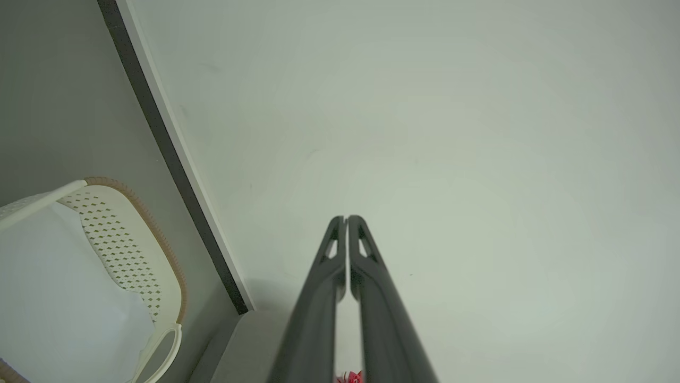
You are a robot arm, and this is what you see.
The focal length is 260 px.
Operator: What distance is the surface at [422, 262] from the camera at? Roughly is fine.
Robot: About 75 cm.
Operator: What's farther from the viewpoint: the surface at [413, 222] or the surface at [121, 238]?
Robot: The surface at [413, 222].
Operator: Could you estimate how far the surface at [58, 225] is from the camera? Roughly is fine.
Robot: About 36 cm.
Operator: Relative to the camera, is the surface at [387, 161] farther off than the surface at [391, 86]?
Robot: Yes.
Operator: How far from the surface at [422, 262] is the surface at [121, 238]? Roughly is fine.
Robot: About 70 cm.
